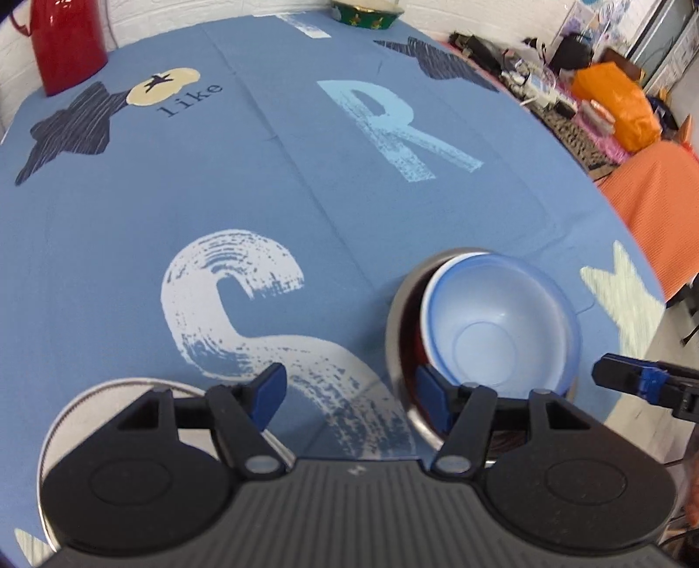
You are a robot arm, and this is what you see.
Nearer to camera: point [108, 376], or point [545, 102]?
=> point [108, 376]
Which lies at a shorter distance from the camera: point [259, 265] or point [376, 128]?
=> point [259, 265]
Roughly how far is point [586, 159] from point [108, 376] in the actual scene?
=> ~96.0 cm
